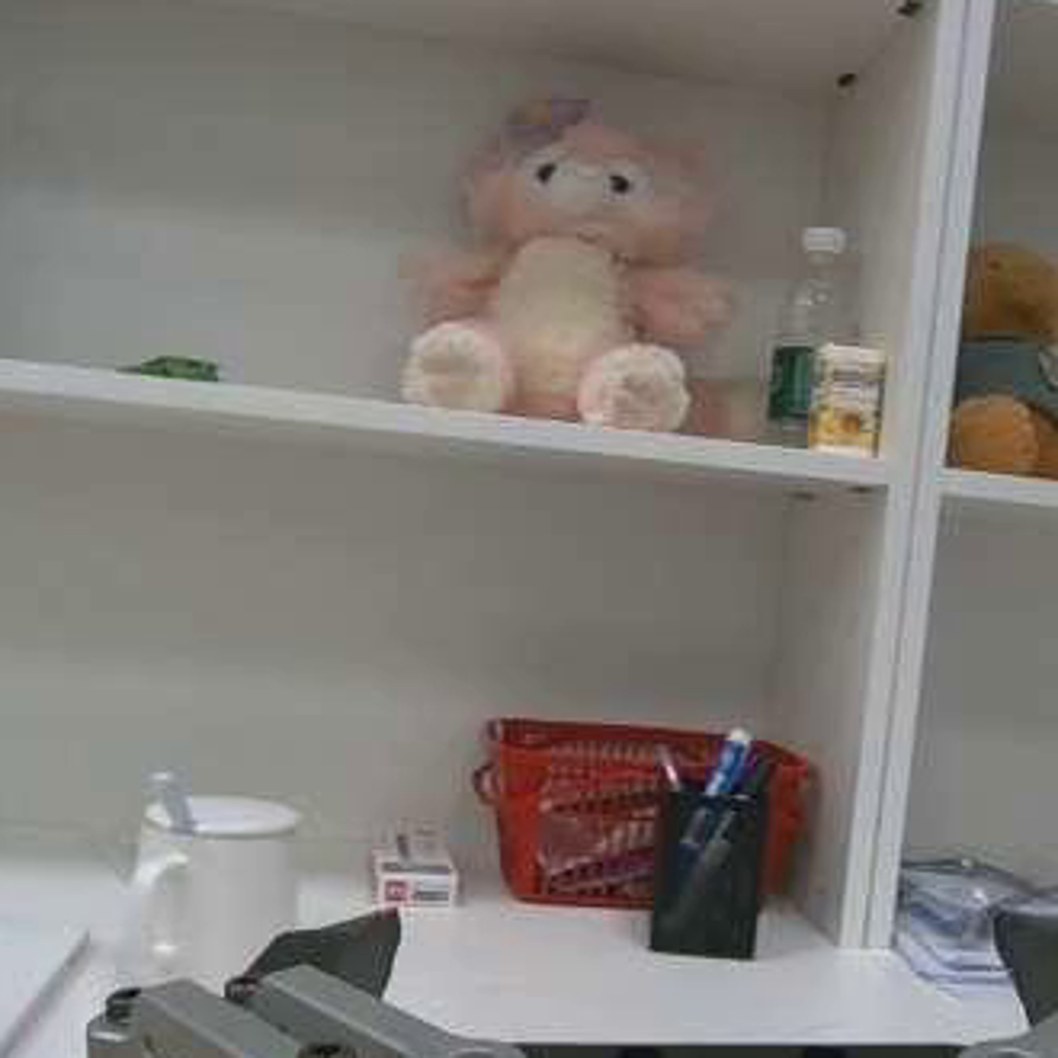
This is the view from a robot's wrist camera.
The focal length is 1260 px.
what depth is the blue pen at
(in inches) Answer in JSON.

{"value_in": 35.1}

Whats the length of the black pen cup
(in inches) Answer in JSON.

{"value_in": 4.2}

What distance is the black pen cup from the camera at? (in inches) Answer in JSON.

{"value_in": 33.2}

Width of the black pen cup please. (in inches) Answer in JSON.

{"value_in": 2.7}

